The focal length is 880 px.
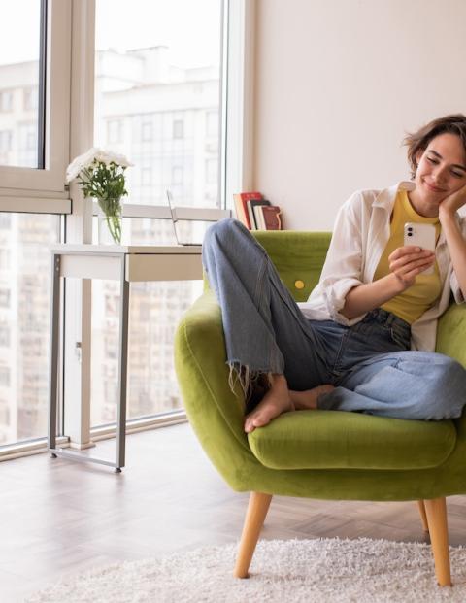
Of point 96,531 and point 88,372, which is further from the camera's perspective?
point 88,372

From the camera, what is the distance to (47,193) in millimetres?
3154

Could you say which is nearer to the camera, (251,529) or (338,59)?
(251,529)

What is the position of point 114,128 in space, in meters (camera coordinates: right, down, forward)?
(-0.47, -0.68, 3.48)

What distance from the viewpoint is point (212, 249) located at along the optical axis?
200cm

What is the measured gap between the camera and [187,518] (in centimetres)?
242

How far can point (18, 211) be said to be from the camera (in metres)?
3.05

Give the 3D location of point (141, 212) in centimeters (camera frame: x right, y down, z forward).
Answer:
(-37, -36, 358)

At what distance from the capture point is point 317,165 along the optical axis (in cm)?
381

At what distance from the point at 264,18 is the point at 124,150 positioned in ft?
3.22

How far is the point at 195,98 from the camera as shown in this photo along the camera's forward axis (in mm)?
3900

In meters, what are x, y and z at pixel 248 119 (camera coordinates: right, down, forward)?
(0.07, -0.82, 4.00)

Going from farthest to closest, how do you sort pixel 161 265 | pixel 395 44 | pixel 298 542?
pixel 395 44 → pixel 161 265 → pixel 298 542

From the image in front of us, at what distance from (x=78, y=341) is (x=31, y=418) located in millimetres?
325

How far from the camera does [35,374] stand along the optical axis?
321 cm

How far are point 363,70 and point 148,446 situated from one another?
177 cm

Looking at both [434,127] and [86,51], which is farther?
[86,51]

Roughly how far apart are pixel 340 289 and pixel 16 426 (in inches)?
58.8

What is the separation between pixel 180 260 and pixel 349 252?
3.00 ft

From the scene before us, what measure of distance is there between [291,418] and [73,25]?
1973 mm

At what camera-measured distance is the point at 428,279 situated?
227cm

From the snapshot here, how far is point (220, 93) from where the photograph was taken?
13.2 feet

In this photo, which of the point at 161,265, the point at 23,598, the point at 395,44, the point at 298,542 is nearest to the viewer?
the point at 23,598
